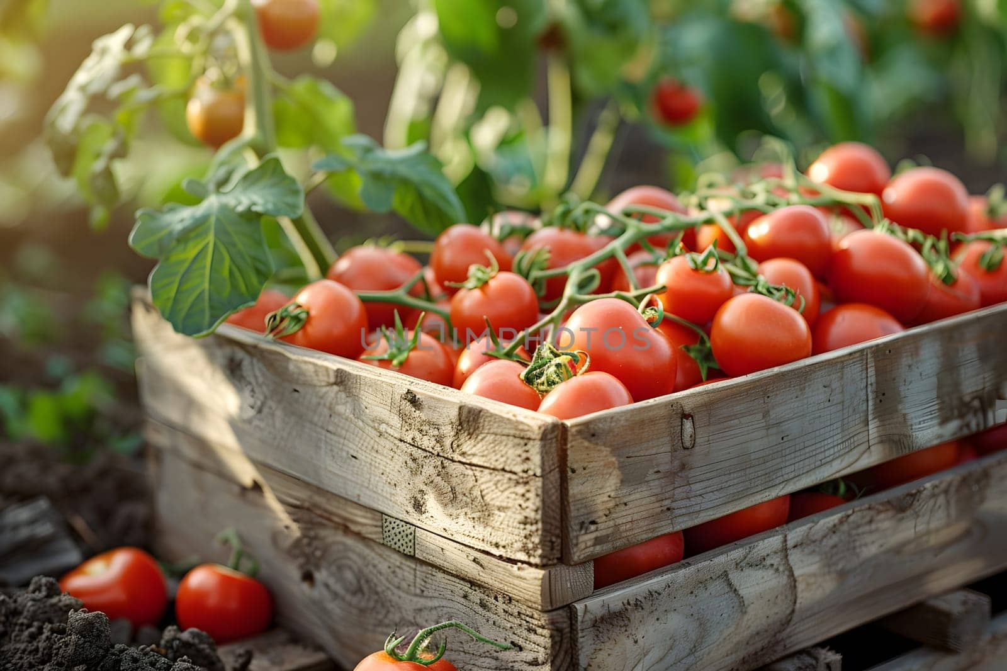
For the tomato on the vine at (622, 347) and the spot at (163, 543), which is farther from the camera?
the spot at (163, 543)

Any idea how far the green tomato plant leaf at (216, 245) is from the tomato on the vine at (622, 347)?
approx. 23cm

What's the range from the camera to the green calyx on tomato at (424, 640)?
approx. 71cm

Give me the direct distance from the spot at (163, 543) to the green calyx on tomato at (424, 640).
approx. 32cm

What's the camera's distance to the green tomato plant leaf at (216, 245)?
approx. 80cm

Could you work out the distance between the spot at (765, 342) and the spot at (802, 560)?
approx. 11cm

